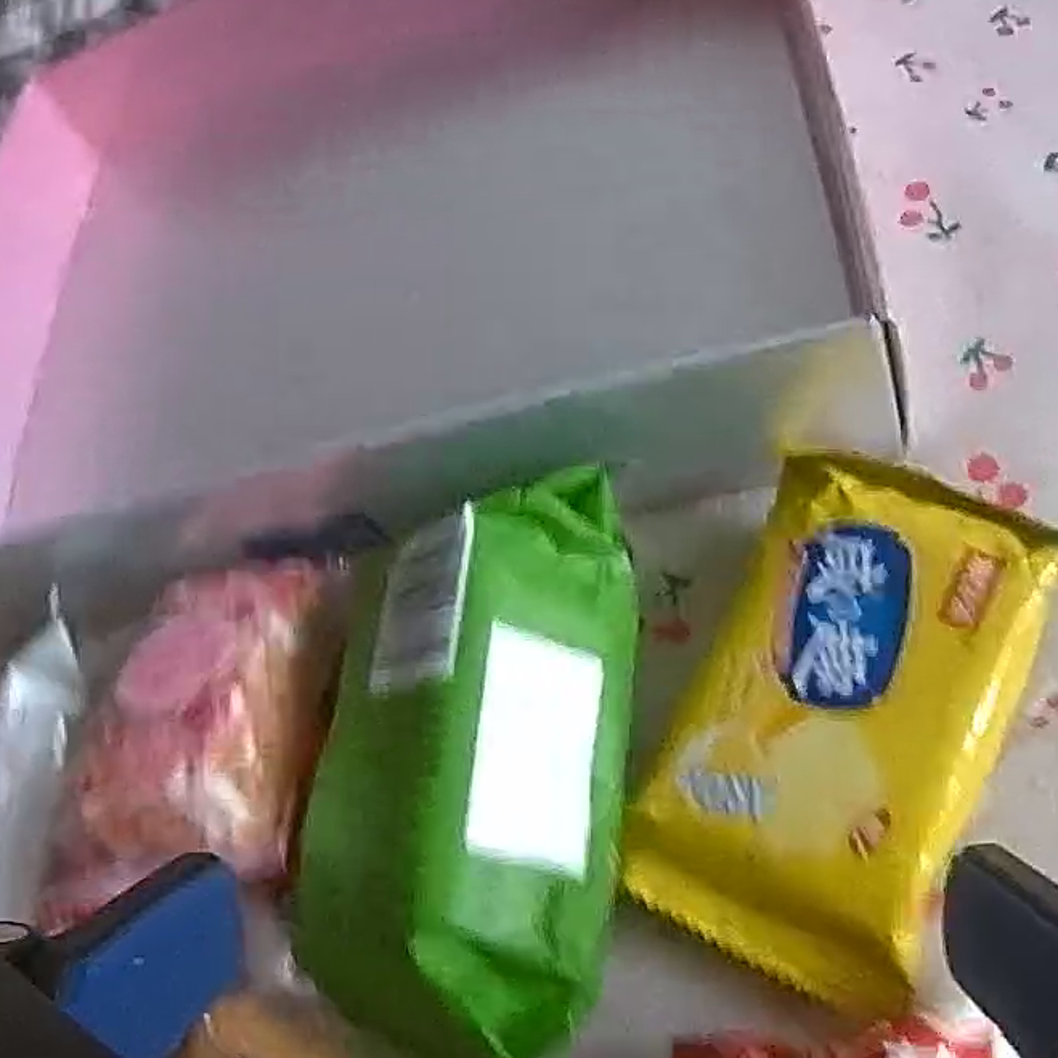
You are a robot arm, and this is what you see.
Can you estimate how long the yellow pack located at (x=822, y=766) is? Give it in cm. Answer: 8.8
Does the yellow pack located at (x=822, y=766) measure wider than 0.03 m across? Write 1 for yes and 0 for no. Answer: 1
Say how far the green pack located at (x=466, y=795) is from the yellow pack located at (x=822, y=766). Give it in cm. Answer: 5.8
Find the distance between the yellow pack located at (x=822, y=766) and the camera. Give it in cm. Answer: 19.1
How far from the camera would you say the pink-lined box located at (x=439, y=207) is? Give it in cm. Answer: 31.1
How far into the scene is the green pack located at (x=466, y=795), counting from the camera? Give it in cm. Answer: 18.0
